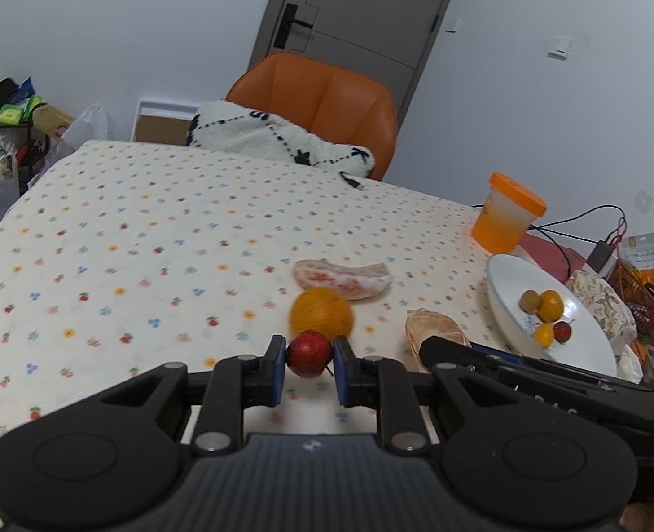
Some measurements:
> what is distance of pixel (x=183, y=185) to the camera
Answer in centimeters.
32.3
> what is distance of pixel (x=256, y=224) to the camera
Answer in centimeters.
30.8
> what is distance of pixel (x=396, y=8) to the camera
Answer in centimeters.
129.7
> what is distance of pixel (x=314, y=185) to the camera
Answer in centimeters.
43.2
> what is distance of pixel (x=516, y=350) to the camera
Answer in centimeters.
26.5
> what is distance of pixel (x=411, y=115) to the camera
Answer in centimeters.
165.1
